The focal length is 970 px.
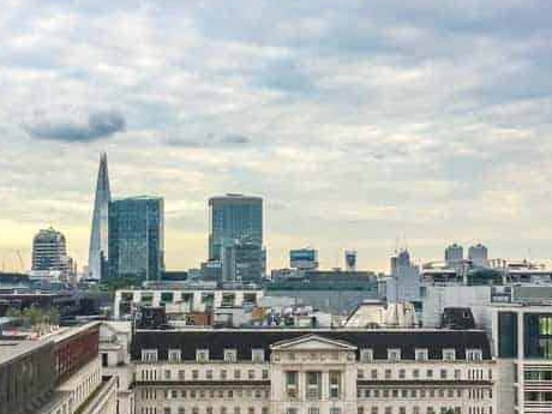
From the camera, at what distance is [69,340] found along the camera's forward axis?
249 feet

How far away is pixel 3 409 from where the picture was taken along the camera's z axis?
49.4m

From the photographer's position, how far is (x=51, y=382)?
6567cm

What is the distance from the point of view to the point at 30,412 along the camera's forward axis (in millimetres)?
57152

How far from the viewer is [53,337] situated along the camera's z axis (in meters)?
70.3
